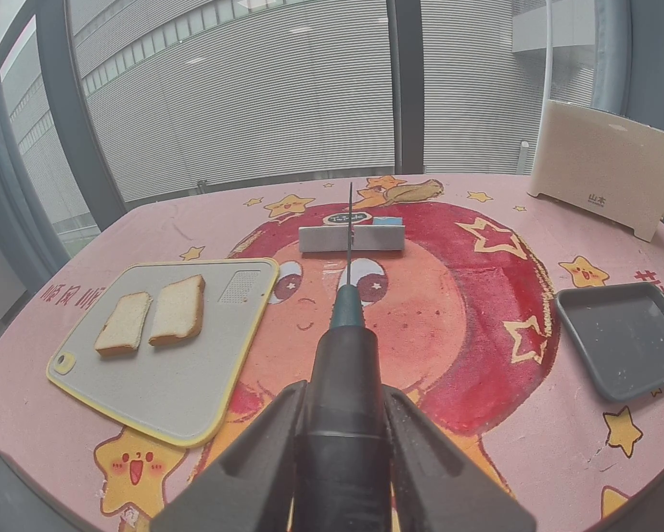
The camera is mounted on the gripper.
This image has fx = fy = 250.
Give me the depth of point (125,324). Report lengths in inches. 8.3 in
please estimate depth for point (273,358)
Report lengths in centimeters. 18.6 cm
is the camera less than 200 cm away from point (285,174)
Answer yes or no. yes
